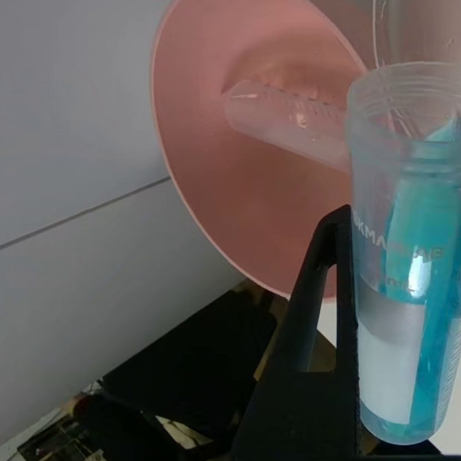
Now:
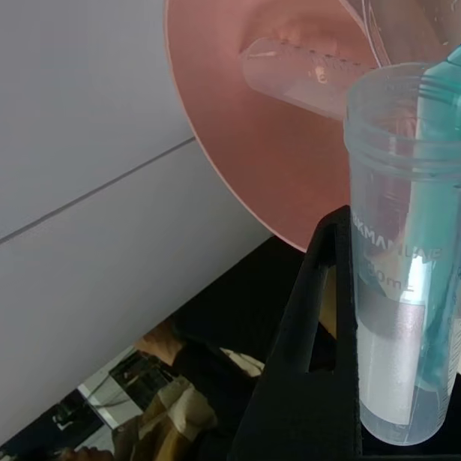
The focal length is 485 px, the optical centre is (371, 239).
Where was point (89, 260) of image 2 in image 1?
[26, 308]
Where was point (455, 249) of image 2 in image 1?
moved
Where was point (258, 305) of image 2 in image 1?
[200, 368]
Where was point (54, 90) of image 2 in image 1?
[17, 120]
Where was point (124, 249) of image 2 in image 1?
[66, 297]
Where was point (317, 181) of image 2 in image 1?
[291, 224]
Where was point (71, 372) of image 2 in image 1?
out of view
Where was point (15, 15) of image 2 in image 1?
out of view
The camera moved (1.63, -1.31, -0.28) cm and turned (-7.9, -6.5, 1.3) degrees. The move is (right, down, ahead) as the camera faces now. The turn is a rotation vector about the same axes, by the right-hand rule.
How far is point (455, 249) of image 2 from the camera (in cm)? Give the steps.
In image 1: it moved, so can't triangulate
Depth by eye ≈ 10.1 cm
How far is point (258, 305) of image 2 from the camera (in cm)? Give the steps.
In image 1: (200, 368)
Lens distortion: small
Corrected for the turn = (200, 368) rotated by (7.9, 6.5, -1.3) degrees = (265, 299)
Parallax in x = 265 - 258 = 7 px, too small to triangulate
Depth by eye ≈ 107.2 cm
